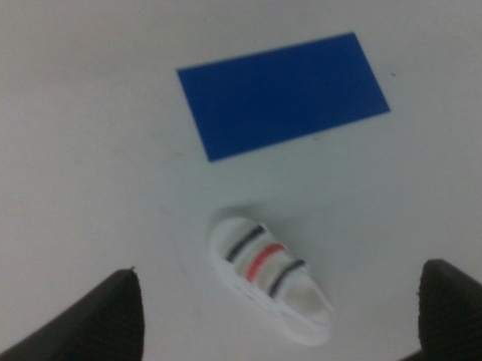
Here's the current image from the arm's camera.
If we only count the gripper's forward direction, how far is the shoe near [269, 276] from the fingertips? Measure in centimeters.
19.5 cm
